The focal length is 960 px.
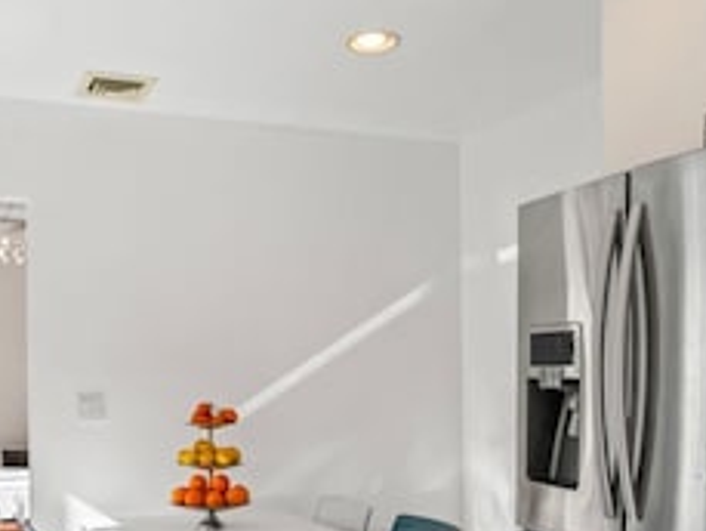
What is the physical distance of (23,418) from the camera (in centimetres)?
706

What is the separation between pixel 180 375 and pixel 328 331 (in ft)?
2.36

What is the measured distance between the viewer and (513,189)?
4295 mm

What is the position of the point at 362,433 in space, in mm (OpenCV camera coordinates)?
(32, 775, 4325)

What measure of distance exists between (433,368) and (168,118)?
1.66 meters

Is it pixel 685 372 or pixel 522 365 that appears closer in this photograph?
pixel 685 372

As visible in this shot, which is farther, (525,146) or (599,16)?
(525,146)

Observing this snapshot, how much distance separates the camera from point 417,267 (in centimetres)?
455

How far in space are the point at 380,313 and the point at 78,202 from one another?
1.45 m

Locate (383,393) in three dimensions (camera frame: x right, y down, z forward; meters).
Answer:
(0.13, 0.60, 4.40)

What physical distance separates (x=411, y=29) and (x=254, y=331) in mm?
1512

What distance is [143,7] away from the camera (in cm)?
301

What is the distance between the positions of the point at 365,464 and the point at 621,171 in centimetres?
222

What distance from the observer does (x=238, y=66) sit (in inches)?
141

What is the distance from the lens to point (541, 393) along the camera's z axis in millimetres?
2501

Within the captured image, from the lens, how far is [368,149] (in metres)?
4.51

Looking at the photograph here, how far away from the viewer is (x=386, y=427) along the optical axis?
4.38 m

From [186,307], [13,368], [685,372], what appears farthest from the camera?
[13,368]

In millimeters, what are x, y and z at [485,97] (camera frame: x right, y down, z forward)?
(514, -657, 4039)

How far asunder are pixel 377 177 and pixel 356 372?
35.4 inches

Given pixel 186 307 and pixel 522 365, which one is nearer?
pixel 522 365

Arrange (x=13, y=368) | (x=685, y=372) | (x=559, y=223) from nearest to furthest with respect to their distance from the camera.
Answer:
(x=685, y=372)
(x=559, y=223)
(x=13, y=368)

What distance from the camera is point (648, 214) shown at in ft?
7.28
